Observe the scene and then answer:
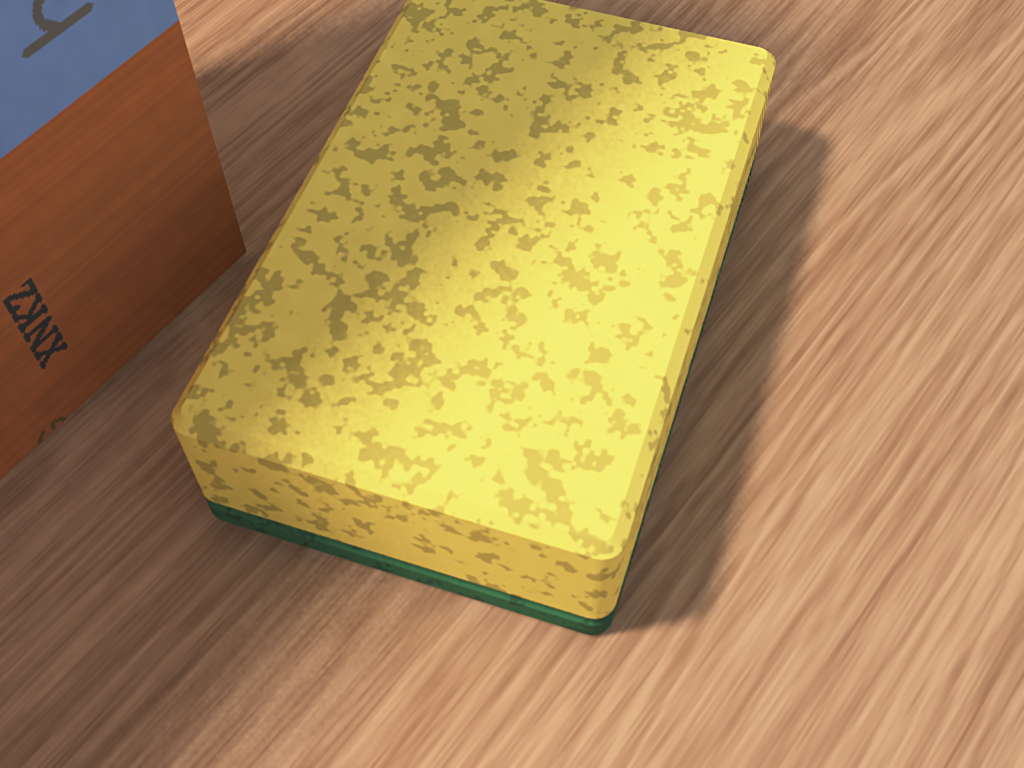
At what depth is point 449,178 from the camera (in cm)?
21.7

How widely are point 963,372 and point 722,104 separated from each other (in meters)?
0.068

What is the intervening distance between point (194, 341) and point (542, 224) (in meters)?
0.074

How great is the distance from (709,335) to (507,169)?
0.052 meters

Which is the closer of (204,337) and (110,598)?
(110,598)

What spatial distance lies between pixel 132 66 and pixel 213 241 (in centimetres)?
4.8

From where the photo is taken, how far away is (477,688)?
0.200m

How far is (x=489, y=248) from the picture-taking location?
8.21 inches

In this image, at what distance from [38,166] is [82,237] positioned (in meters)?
0.019

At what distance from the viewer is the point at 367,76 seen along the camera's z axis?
23.2cm

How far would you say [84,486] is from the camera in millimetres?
220

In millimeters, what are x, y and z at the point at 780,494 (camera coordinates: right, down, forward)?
(48, 20, 219)

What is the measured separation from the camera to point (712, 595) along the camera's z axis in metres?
0.208

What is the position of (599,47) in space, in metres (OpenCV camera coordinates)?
(0.017, -0.064, 0.235)

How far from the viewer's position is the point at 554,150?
22.1 cm

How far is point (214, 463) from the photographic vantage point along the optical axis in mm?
196

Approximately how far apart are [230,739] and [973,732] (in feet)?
0.385

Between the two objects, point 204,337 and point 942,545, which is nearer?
point 942,545

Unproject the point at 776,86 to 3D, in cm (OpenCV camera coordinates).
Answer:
(5.9, -6.6, 27.5)

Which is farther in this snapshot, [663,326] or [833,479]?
[833,479]

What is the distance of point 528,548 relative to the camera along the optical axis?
0.184 m
